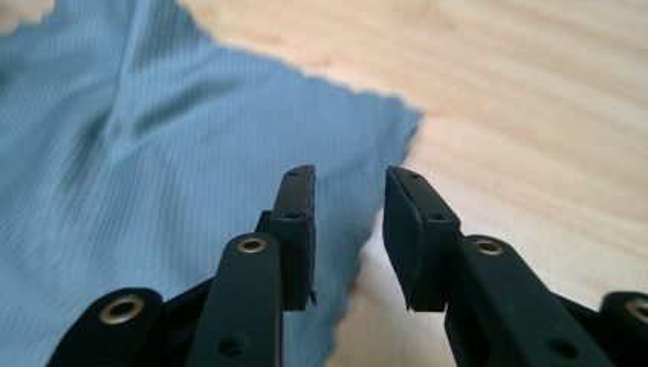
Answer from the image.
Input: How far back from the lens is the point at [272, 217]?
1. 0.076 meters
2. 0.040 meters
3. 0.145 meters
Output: 1
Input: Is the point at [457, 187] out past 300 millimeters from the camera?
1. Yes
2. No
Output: 2
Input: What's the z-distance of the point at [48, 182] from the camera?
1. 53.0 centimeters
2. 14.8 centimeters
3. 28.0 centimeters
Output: 2
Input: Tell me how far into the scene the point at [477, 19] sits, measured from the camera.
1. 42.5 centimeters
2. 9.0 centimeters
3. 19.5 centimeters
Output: 3
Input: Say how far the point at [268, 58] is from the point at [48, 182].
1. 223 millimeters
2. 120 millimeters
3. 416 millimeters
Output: 2
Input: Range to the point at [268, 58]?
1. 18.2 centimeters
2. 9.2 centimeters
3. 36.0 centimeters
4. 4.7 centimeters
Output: 1
